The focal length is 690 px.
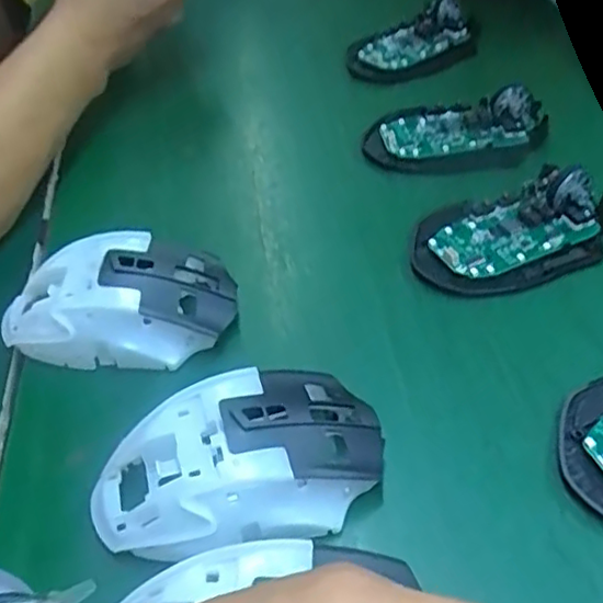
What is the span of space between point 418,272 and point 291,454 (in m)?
0.145

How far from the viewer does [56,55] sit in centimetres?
41.5

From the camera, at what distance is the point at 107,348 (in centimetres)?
32.4

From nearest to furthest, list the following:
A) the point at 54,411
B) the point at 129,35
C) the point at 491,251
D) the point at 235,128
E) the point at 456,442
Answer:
the point at 456,442
the point at 54,411
the point at 491,251
the point at 129,35
the point at 235,128

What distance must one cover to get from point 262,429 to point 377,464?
0.168 ft

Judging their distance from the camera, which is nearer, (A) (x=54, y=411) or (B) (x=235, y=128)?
(A) (x=54, y=411)

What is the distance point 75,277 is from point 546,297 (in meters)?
0.234

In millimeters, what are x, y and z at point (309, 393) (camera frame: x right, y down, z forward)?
(3, 38, 288)

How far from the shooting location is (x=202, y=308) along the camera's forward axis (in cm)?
33.4

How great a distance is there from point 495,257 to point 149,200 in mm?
278

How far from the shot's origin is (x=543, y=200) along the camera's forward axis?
15.05 inches

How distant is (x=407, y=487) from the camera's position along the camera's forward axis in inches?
10.84

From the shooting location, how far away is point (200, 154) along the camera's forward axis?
554mm

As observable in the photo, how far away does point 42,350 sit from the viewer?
33.1 centimetres

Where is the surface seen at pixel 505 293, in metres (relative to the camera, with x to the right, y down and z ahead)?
(0.105, -0.004, 0.353)

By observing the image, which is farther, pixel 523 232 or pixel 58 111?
pixel 58 111

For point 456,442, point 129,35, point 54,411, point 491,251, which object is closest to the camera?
point 456,442

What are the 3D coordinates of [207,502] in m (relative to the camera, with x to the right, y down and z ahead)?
(-0.035, 0.074, 0.252)

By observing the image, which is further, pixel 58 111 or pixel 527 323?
pixel 58 111

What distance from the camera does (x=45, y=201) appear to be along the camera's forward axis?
1.383 feet

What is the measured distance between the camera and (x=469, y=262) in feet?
1.177

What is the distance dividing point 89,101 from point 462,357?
1.039 feet

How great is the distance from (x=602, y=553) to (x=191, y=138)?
41.2cm
